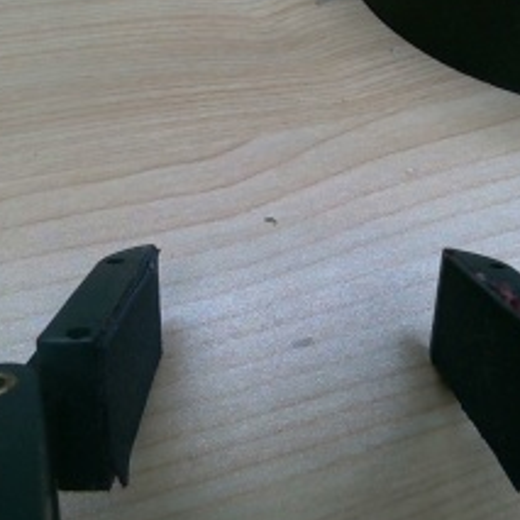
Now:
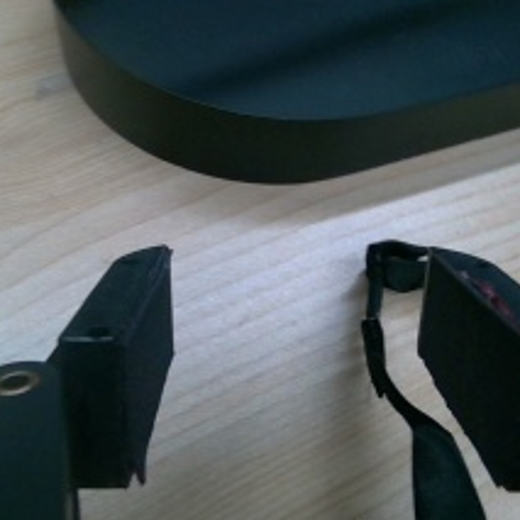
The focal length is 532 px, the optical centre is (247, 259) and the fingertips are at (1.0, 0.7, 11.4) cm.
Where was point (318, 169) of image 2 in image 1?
out of view
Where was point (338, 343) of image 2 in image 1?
out of view
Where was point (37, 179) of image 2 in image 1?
[325, 82]
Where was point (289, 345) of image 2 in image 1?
out of view
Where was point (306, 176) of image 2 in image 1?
out of view
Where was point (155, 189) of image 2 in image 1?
[459, 103]
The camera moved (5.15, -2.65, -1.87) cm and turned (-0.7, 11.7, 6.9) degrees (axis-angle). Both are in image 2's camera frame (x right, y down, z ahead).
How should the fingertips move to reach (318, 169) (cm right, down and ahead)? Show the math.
In image 1: out of view, so can't triangulate
Estimated depth ~ 17.2 cm
Right of the camera = (x - centre x) * depth / focal length = (318 - 247) * 17.2 / 532 = 2.3 cm
Down from the camera = (y - centre y) * depth / focal length = (169 - 259) * 17.2 / 532 = -2.9 cm
From the fingertips = (right, down, depth) - fingertips = (2.3, -2.9, 17.2) - (1.0, 0.7, 11.4) = (1.3, -3.6, 5.8) cm
Between the fingers? no
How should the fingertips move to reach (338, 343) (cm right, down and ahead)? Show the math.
In image 1: out of view, so can't triangulate
Estimated depth ~ 15.0 cm
Right of the camera = (x - centre x) * depth / focal length = (338 - 247) * 15.0 / 532 = 2.6 cm
Down from the camera = (y - centre y) * depth / focal length = (343 - 259) * 15.0 / 532 = 2.4 cm
From the fingertips = (right, down, depth) - fingertips = (2.6, 2.4, 15.0) - (1.0, 0.7, 11.4) = (1.6, 1.7, 3.6) cm
Between the fingers? no
